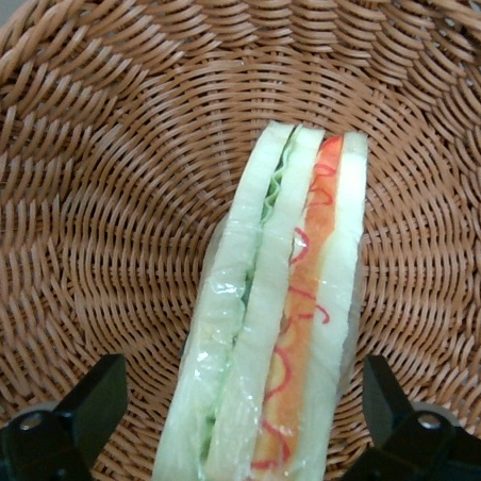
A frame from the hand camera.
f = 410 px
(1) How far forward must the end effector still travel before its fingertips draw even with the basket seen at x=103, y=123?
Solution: Approximately 0.062 m.
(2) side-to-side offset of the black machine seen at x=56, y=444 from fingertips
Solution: My estimate is 0.040 m left.
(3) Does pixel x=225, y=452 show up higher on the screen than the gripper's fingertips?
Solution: No.
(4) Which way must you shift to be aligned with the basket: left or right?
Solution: left
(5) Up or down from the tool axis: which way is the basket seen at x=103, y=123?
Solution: Shift up.
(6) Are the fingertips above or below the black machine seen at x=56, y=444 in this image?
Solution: The fingertips appear above the black machine seen at x=56, y=444 in the image.
